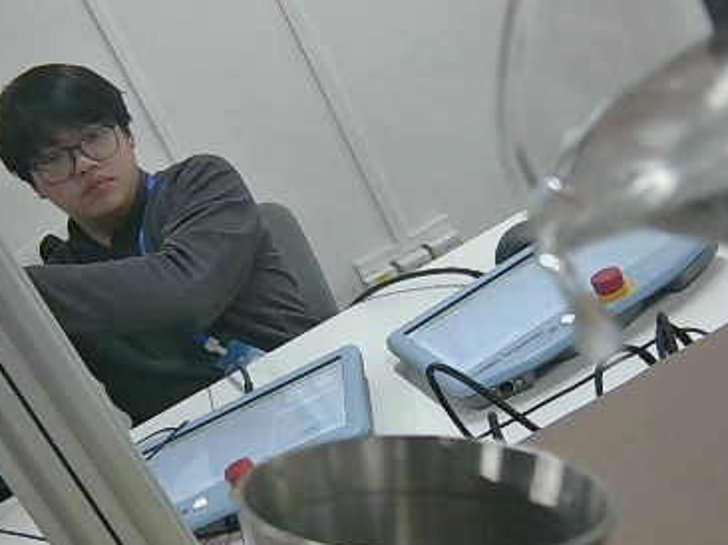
Q1. Taking depth into account, what's the distance between the surface at (x=182, y=355) and the surface at (x=18, y=144) in centimetres?
A1. Roughly 37.1 cm in a straight line.

Q2. The surface at (x=516, y=460) vs the surface at (x=182, y=355), which is nearer the lens?
A2. The surface at (x=516, y=460), I think.

Q3. distance from camera to the surface at (x=217, y=480) in centimetres?
A3. The surface at (x=217, y=480) sits about 88.6 cm away.

Q4. Looking at this photo, what's the depth of the surface at (x=683, y=516) in centimetres?
A4. 44.4 cm from the camera.

Q5. distance from the surface at (x=683, y=516) to the surface at (x=631, y=223) in centimetres?
A5. I get 25.7 cm.

Q6. need distance the surface at (x=516, y=460) to the surface at (x=217, y=480)
(in centimetres)
A6. Close to 74.5 cm.

Q7. Is it the surface at (x=631, y=223) or the surface at (x=18, y=144) that's closer to the camera?
A7. the surface at (x=631, y=223)

Q8. Tell me the distance between the camera and the surface at (x=16, y=142). (in centimetres)
A8. 124.2 cm or so.

